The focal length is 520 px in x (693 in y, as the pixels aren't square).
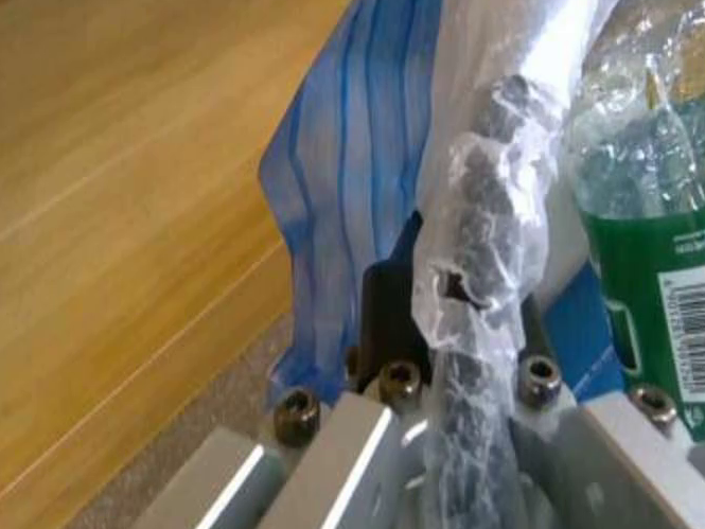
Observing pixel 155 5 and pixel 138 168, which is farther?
pixel 155 5

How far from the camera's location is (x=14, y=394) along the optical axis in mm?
329

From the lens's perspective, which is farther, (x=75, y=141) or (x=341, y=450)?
(x=75, y=141)

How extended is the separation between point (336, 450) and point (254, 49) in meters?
0.43

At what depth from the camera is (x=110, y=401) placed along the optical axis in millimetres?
338

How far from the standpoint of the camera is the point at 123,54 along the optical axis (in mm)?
450

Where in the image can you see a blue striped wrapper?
[345,191]

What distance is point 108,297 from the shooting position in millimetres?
361

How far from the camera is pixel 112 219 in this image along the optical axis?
15.14 inches

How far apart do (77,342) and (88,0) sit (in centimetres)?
25.2

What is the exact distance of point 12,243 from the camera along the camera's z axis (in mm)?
368

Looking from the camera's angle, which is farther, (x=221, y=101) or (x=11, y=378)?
(x=221, y=101)

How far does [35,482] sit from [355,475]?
1.035ft

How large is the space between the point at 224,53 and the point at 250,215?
0.440 feet

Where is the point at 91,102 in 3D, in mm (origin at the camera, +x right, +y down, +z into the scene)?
(-207, -97, 425)

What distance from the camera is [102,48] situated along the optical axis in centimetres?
44.8

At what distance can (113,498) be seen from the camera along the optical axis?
14.85 inches

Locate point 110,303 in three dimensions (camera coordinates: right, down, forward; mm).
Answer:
(-162, 19, 359)
